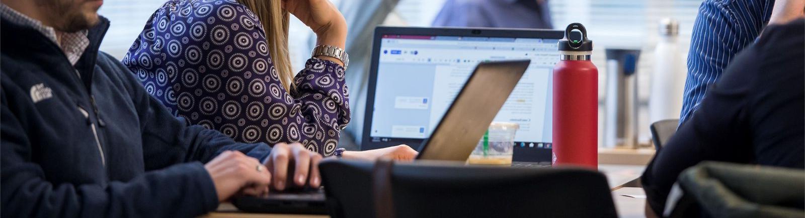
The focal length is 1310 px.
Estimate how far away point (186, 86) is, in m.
2.084
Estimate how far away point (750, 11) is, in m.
2.393
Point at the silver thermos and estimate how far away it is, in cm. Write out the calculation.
Pixel: (621, 99)
Opposite edges: (620, 147), (622, 49)
Apparent size = sqrt((622 - 620)^2 + (147 - 49)^2) = 98 px
Real size: about 23.3 cm
Depth = focal length * real size / apparent size = 1310 * 23.3 / 98 = 311.5 cm
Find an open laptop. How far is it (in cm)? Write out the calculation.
Pixel: (441, 76)
Opposite edges: (369, 84), (551, 83)
Apparent size = sqrt((551 - 369)^2 + (84 - 83)^2) = 182 px
Real size: about 33.9 cm
Depth = focal length * real size / apparent size = 1310 * 33.9 / 182 = 244.0 cm
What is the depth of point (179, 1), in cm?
214.1
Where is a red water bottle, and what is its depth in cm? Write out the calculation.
Pixel: (575, 101)
Opposite edges: (575, 24), (575, 164)
Apparent size = 164 - 24 = 140 px
Real size: about 21.6 cm
Depth = focal length * real size / apparent size = 1310 * 21.6 / 140 = 202.1 cm
